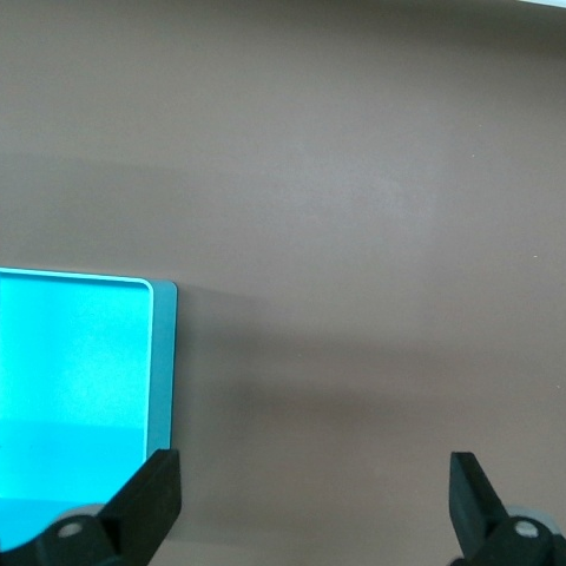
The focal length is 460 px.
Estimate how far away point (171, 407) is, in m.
0.59
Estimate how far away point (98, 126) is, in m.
0.56
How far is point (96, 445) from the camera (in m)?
0.59
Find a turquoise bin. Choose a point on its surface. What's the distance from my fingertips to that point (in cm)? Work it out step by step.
Where the fingertips would meet: pixel (316, 460), depth: about 16.4 cm
Turquoise bin: pixel (71, 350), depth: about 58.1 cm
Ahead = object depth - fingertip depth = 58.1 - 16.4 = 41.7 cm
Right of the fingertips: about -34.1 cm
Down from the fingertips: about 1.8 cm
Total distance = sqrt(ahead^2 + right^2 + down^2) = sqrt(41.7^2 + (-34.1)^2 + 1.8^2) = 53.9 cm
